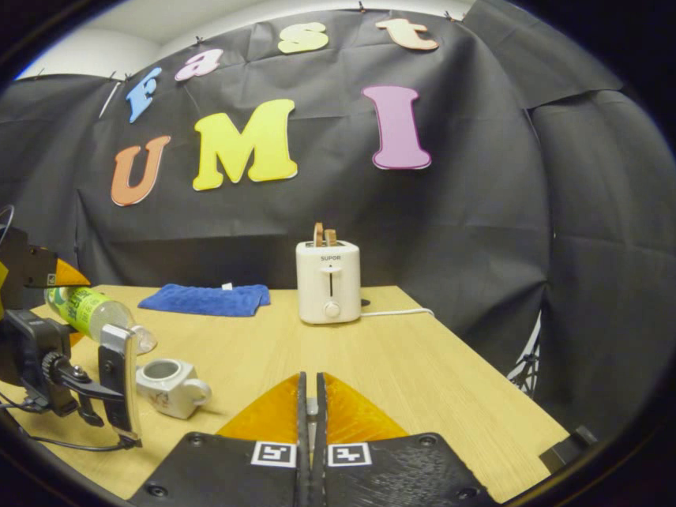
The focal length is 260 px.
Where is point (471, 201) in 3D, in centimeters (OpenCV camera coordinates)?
(38.0, -17.5, 65.9)

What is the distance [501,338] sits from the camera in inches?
26.65

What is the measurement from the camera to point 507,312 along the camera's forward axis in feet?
2.17

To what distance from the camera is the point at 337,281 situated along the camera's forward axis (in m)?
0.49

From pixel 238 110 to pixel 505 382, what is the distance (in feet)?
3.42

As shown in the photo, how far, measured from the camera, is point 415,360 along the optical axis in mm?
332

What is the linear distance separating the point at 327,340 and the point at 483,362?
0.857 ft

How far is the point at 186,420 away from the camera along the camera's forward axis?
0.583 feet

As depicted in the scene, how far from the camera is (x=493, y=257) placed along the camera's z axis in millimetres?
662

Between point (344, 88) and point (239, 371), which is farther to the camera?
point (344, 88)

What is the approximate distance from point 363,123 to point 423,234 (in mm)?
402

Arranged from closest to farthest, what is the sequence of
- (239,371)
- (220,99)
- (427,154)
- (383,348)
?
(239,371)
(383,348)
(427,154)
(220,99)

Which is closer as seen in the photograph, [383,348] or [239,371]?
[239,371]

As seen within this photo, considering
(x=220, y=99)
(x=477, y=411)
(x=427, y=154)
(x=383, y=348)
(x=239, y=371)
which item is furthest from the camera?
(x=220, y=99)

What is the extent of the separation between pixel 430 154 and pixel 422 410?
687 millimetres

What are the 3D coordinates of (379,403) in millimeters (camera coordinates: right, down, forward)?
(50, 179, 232)

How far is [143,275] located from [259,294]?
1.915 feet

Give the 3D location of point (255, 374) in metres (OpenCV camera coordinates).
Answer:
(-0.108, 0.183, 0.300)

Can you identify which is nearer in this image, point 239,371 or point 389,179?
point 239,371

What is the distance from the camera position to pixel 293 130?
71.1 centimetres

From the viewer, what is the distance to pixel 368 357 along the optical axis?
35.6 centimetres

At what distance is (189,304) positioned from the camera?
575 mm

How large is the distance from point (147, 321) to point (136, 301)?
23.7 cm
